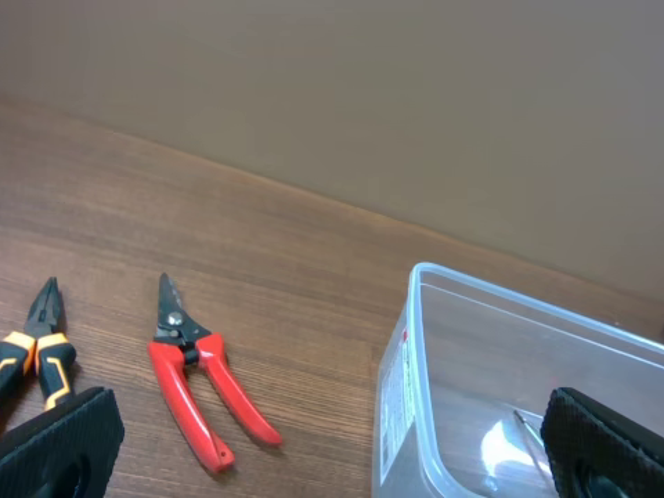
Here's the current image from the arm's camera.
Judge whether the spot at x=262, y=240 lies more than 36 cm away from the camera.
Yes.
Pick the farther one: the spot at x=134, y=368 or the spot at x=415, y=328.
The spot at x=134, y=368.
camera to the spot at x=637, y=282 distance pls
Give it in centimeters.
68.5 cm.
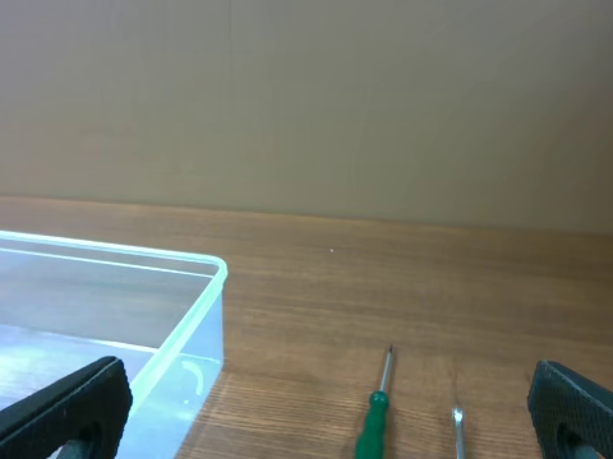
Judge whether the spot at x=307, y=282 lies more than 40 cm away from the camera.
Yes.
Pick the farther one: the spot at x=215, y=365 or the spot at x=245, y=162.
The spot at x=245, y=162.
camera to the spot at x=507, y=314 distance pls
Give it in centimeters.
41.8 cm.
